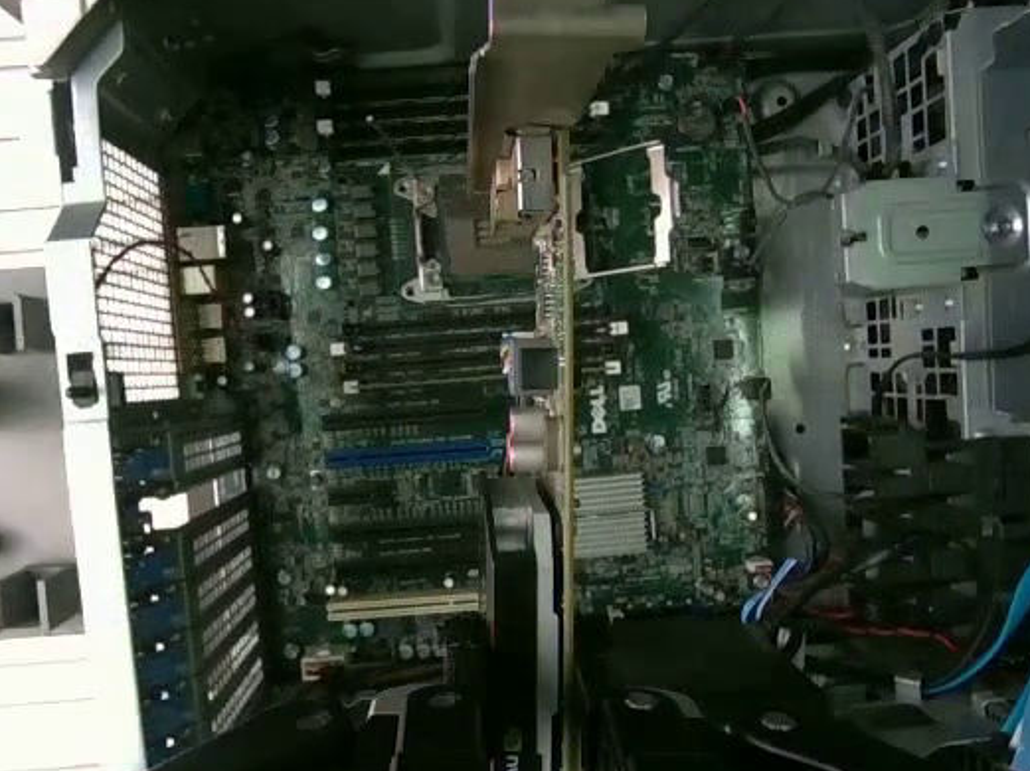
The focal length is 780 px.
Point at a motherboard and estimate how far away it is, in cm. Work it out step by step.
Position in the image: (360, 321)
Endpoints: (202, 383), (758, 345)
Size in pixels = √((758 - 202)² + (383 - 345)²) = 557 px
True size ≈ 30.2 cm
Distance = focal length · true size / size in pixels = 780 · 30.2 / 557 = 42.3 cm
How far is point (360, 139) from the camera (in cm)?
41.7
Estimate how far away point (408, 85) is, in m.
0.42
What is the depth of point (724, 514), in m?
0.43
